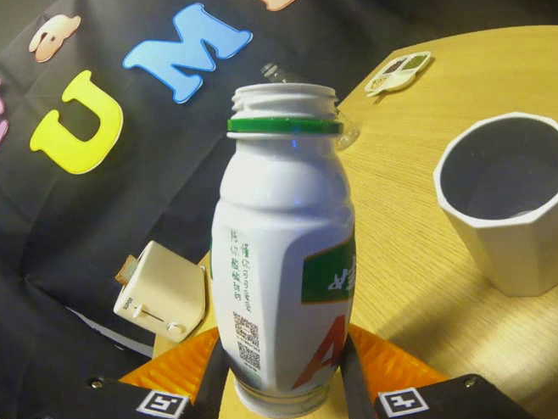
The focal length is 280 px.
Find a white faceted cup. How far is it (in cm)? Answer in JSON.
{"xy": [506, 200], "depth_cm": 16.6}
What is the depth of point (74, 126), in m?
0.58
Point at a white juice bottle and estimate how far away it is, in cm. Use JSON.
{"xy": [281, 259], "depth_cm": 8.3}
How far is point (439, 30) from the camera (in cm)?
67.5
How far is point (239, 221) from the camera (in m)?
0.09
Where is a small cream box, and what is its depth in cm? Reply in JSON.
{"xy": [160, 300], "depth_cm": 42.1}
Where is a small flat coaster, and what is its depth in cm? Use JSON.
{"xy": [397, 72], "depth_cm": 54.9}
